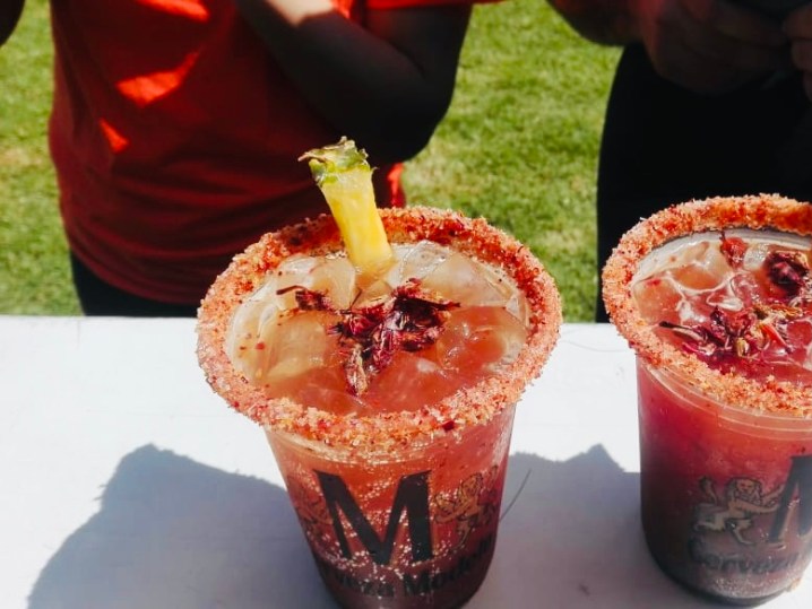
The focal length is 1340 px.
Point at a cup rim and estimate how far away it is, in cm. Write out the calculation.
Location: (379, 423)
Edge pixels: (199, 351), (559, 314)
Size in pixels = sqrt((559 - 199)^2 + (351 - 314)^2) = 362 px
Actual size ≈ 9.8 cm
Depth = focal length * actual size / size in pixels = 1340 * 9.8 / 362 = 36.3 cm
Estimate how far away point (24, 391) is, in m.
0.482
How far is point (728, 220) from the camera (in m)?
0.418
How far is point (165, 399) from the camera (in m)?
0.482
